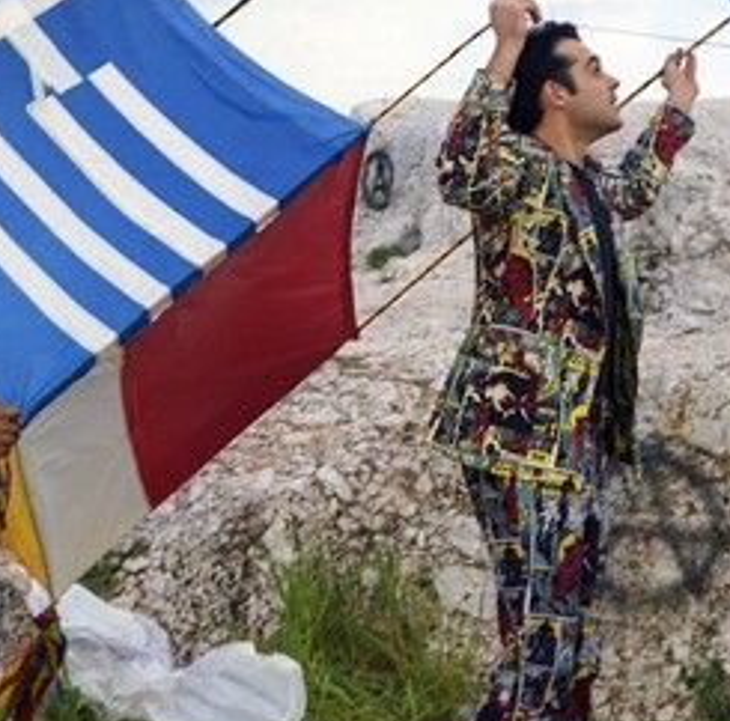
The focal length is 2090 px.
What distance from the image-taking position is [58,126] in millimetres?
4781

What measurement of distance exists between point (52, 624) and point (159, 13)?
4.77 ft

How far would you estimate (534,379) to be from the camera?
4.39m

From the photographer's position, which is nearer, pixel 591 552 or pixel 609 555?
pixel 591 552

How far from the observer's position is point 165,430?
16.1ft

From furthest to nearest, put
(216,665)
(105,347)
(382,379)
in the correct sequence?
(382,379)
(216,665)
(105,347)

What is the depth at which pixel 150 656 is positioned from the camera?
21.7ft

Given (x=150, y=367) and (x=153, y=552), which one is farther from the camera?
(x=153, y=552)

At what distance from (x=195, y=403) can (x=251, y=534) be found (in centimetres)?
225

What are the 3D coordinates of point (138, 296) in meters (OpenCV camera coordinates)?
(-0.48, -0.14, 4.49)

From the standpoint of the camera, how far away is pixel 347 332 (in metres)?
4.96

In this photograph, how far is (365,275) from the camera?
32.7 ft

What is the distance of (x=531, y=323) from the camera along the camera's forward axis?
444 cm

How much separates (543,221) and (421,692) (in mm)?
2499

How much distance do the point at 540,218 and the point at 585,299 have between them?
202mm

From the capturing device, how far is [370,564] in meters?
6.94

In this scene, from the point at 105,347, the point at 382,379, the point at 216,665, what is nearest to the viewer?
the point at 105,347

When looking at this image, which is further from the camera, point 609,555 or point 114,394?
point 609,555

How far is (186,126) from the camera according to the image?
4746mm

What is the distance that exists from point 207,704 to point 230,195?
2304 millimetres

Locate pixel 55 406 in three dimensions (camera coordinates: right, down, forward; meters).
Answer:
(-0.69, 0.10, 4.65)

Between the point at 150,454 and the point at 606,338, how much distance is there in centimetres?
114

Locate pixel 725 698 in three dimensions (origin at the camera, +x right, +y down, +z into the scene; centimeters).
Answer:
(110, 103, 639)
